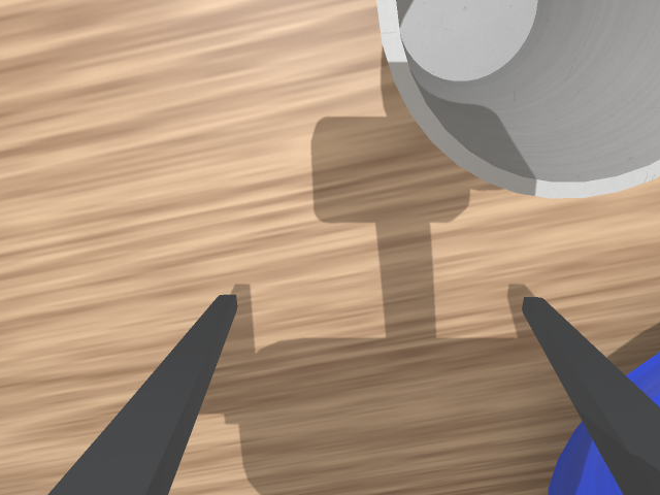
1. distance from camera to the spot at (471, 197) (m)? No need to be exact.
0.18 metres.
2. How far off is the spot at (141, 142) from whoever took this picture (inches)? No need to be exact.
7 inches.
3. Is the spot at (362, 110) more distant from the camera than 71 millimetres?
Yes.
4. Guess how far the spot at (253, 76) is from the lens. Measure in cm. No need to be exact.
16 centimetres.
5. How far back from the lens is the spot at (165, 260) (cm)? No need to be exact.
19 centimetres.
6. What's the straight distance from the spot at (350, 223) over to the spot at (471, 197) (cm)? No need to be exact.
5 centimetres.
